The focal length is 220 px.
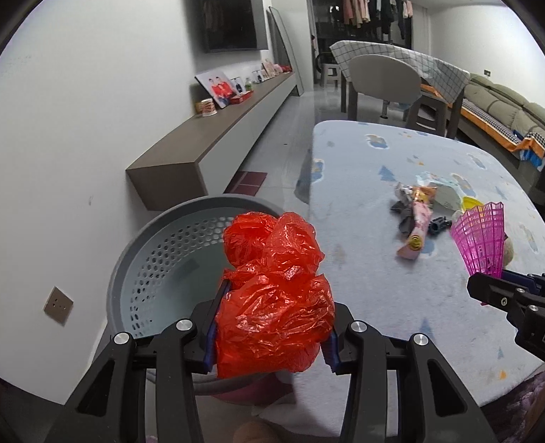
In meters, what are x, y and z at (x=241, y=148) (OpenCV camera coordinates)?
(-0.138, -0.323, 0.918)

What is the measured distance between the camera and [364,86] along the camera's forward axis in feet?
2.805

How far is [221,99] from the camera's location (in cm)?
101.6

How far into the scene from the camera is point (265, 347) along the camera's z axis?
7.0 centimetres

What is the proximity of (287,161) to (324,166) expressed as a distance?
3.077 feet

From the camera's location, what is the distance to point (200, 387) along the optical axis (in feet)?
0.439

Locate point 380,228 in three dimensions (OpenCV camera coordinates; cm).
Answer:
(14.6, 0.9, 26.6)

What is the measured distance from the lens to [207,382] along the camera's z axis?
136 mm

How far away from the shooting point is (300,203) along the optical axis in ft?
3.288

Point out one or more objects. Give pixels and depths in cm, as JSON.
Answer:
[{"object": "bin", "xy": [138, 255], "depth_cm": 27.2}, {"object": "red bag", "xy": [273, 294], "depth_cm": 8.3}]

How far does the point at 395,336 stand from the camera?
164 mm

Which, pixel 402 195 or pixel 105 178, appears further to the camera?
pixel 105 178

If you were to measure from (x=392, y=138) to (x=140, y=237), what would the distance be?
59.6cm

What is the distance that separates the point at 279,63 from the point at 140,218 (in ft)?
9.396

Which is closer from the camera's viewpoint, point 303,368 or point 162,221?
point 303,368

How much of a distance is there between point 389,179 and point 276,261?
336mm

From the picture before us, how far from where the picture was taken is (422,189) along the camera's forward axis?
25.8cm

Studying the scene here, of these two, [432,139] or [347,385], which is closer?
[347,385]
